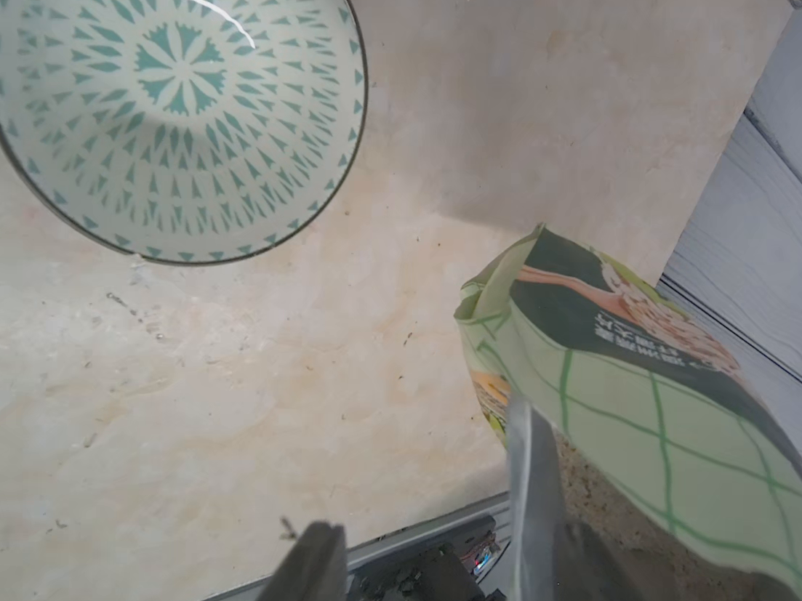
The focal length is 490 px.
Question: The small round white patterned bowl at x=173, y=74 within 10 inches of the fingers' ends? (yes/no)
Answer: yes

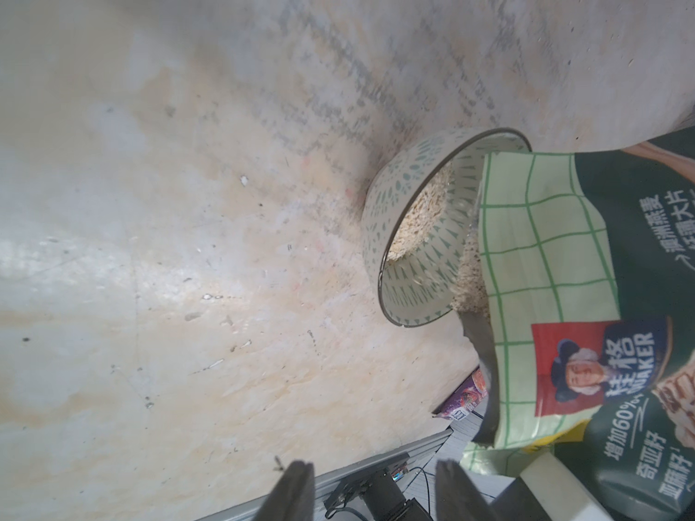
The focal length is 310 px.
Question: The oat bag at x=639, y=245 within 10 inches of the fingers' ends? (yes/no)
Answer: yes

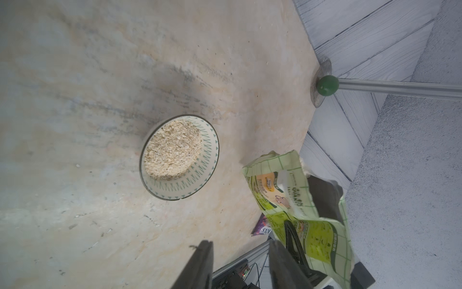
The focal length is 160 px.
Question: The oat bag at x=294, y=196 within 3 inches of the fingers' ends? (yes/no)
Answer: no

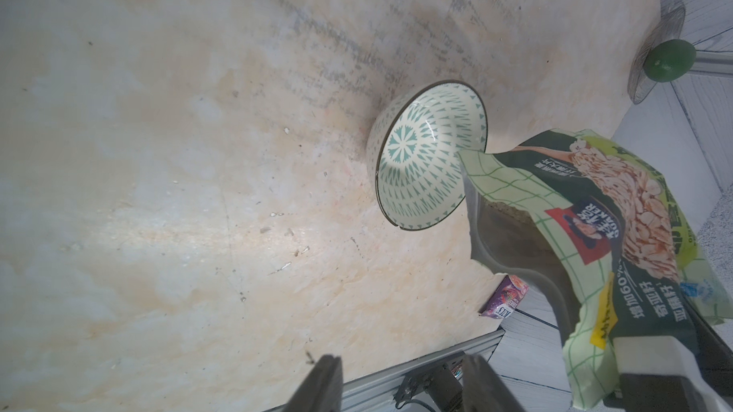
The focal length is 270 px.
Question: The small round white patterned bowl at x=431, y=124 within 3.8 inches of the fingers' ends? (yes/no)
Answer: no

